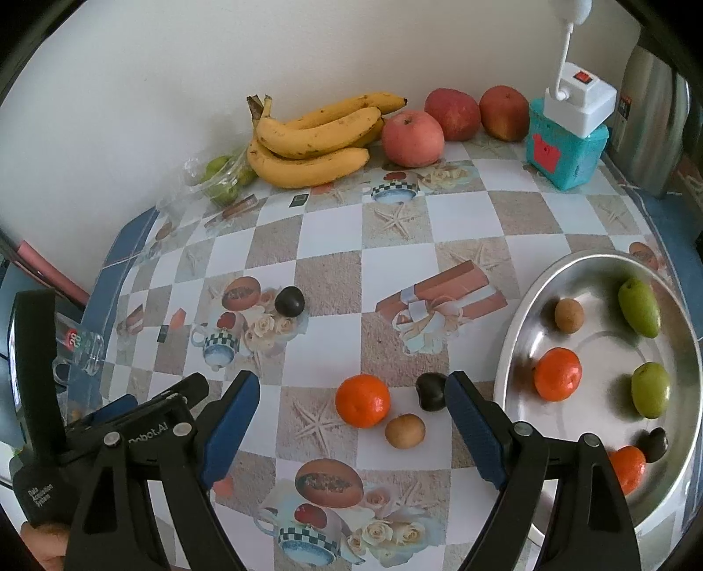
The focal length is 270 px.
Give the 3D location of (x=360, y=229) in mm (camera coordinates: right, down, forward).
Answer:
(11, -71, 258)

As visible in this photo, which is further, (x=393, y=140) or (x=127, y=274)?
(x=127, y=274)

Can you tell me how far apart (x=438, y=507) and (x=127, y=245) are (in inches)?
28.80

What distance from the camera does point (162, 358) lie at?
0.270m

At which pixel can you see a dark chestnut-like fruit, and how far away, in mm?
(430, 391), 160 mm

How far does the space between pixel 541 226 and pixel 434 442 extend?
0.214m

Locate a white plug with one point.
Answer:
[580, 105]

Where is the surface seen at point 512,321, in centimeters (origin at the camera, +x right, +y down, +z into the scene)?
(10.5, 1.3, 15.2)

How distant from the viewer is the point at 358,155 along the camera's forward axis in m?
0.280

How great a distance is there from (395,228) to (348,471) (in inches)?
8.37

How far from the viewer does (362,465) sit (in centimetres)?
16.8

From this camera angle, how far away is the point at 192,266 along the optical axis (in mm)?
320

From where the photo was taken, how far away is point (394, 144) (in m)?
0.256

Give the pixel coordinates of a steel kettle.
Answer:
(654, 127)

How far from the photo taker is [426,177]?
26.8 centimetres

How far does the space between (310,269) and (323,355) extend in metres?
0.085

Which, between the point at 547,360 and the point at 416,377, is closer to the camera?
the point at 547,360

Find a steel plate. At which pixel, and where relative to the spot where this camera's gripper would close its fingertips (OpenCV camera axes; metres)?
(518, 334), offset (0.106, -0.016, 0.018)

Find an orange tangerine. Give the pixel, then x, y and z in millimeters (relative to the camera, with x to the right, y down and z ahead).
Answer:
(362, 400), at (8, 62, 161)

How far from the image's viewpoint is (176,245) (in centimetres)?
35.8

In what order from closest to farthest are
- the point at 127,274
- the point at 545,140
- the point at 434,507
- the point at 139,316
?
the point at 434,507, the point at 545,140, the point at 139,316, the point at 127,274

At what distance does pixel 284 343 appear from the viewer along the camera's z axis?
0.756ft

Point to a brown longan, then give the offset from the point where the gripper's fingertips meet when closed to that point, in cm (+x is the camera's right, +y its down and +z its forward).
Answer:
[404, 430], offset (3.3, 4.4, 2.3)
